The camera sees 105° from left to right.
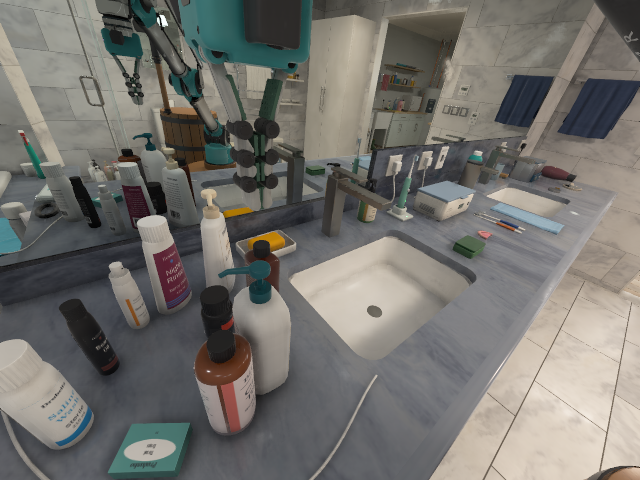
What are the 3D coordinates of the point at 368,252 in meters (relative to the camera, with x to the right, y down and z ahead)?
(0.174, 0.045, 0.892)

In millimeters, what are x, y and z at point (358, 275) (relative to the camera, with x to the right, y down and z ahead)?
(138, 128, 891)

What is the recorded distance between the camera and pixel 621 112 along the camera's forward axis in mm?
1819

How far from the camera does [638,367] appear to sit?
1.53 metres

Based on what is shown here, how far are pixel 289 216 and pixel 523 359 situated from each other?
169.2 centimetres

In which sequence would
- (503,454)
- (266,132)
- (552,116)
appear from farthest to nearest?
(552,116)
(503,454)
(266,132)

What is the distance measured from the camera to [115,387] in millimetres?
385

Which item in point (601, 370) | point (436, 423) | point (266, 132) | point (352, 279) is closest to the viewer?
point (266, 132)

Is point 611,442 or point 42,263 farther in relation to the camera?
point 611,442

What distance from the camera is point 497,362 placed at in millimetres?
489

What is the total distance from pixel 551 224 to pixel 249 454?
4.515 feet

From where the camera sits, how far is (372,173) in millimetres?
992

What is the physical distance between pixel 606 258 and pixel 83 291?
3393 millimetres

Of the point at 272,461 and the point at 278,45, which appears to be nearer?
the point at 278,45

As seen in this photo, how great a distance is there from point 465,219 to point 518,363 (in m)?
1.08

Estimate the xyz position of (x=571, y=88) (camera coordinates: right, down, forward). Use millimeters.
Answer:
(2072, -1248, 2042)

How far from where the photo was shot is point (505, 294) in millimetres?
666

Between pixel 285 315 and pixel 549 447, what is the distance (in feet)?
5.18

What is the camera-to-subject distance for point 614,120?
1856mm

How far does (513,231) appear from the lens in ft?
3.28

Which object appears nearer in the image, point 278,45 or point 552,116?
point 278,45

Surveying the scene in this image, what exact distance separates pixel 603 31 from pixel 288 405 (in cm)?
317.4

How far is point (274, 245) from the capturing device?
0.69m
